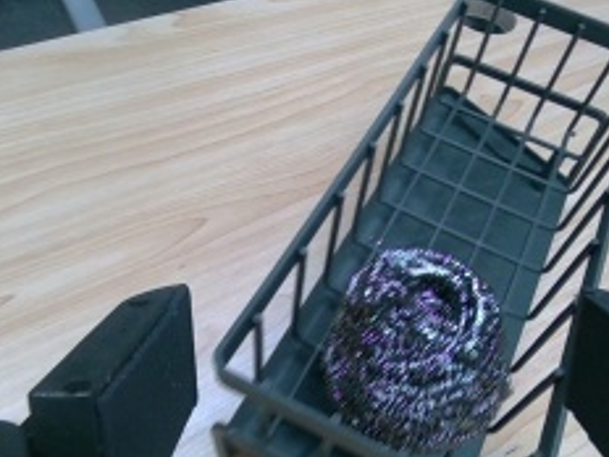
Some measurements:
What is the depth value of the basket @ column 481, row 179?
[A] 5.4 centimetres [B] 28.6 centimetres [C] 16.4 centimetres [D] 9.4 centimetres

B

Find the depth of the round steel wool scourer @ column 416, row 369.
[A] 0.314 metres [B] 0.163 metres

B

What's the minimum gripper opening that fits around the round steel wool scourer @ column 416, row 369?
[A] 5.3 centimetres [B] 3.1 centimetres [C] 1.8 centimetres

A

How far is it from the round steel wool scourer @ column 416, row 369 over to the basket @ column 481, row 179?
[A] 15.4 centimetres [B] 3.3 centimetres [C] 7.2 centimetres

A

